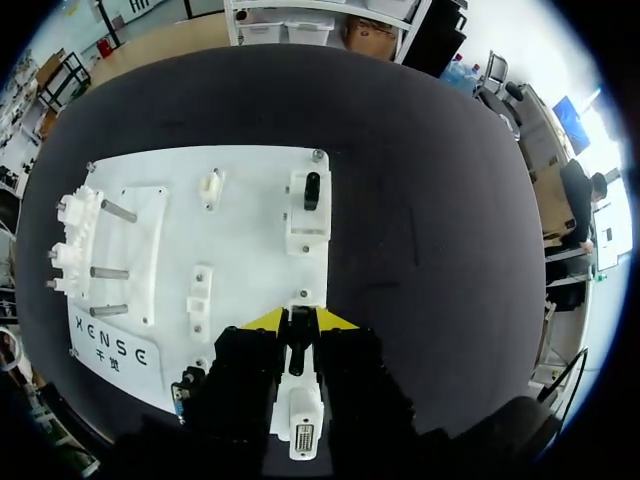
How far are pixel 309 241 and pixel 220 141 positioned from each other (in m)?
0.131

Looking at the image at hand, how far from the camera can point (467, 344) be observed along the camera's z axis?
6.29 inches

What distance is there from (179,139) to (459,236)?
0.311 metres

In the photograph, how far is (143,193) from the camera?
0.479 feet

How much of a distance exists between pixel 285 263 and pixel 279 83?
205 mm

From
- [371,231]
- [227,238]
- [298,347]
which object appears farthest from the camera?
[371,231]

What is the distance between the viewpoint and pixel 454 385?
14.8 cm

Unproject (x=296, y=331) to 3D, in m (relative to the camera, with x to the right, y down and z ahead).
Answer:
(-0.006, 0.050, 0.101)

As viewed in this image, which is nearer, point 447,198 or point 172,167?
point 172,167

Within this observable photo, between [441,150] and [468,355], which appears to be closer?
[468,355]

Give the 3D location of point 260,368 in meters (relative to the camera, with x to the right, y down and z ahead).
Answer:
(-0.017, 0.048, 0.063)

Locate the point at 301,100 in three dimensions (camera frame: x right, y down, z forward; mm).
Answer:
(-7, -145, 198)

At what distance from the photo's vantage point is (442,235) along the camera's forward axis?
18.1cm

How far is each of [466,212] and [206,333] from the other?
28.2 cm

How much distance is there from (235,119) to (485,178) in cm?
32.5

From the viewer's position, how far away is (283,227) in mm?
157

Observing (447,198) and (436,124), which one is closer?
(447,198)

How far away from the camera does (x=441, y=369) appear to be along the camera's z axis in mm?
152

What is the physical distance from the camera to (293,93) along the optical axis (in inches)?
7.86

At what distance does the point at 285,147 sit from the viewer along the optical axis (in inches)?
6.82

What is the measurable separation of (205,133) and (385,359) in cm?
27.2

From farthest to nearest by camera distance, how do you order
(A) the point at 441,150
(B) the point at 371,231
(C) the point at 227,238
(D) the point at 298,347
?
1. (A) the point at 441,150
2. (B) the point at 371,231
3. (C) the point at 227,238
4. (D) the point at 298,347

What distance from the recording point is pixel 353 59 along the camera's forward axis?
0.758 ft
